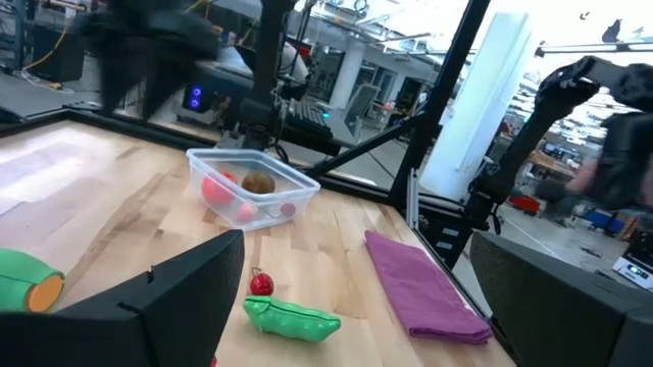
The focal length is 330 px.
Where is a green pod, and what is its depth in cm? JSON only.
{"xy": [280, 317], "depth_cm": 31.5}
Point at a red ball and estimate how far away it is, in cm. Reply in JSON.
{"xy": [218, 197], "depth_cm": 49.6}
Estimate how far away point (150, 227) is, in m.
0.44
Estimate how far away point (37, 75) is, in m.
3.20
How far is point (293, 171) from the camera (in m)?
0.63
